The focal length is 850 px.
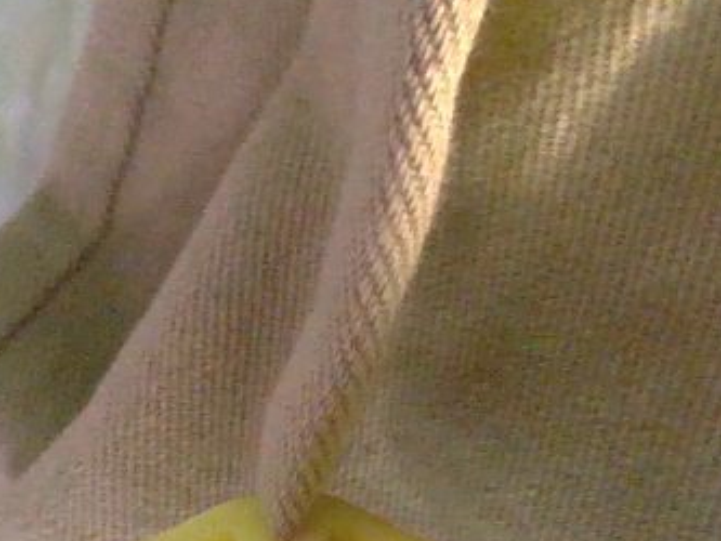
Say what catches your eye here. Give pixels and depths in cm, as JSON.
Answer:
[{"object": "trousers", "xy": [652, 128], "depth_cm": 9.0}]

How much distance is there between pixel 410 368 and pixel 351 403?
21mm

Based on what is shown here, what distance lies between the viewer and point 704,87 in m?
0.086

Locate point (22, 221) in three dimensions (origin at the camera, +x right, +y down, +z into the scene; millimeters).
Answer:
(-55, -8, 132)

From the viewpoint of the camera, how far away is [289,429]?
90mm

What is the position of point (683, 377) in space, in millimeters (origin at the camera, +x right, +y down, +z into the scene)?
(35, 11, 97)

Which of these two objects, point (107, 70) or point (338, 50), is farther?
point (107, 70)

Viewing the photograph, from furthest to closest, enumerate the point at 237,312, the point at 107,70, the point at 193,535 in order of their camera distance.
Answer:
the point at 107,70
the point at 237,312
the point at 193,535

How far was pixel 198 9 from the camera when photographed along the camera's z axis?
0.113m

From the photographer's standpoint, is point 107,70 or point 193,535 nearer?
point 193,535

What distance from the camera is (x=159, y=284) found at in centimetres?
12.8

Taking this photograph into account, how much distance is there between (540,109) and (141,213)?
0.066 meters

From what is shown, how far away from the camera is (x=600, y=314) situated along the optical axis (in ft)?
0.325

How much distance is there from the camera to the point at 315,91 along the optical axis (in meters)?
0.101

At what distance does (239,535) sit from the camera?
82 mm

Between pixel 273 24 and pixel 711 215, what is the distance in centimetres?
5.7

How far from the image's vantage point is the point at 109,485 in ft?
0.344

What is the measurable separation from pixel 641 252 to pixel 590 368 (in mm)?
15
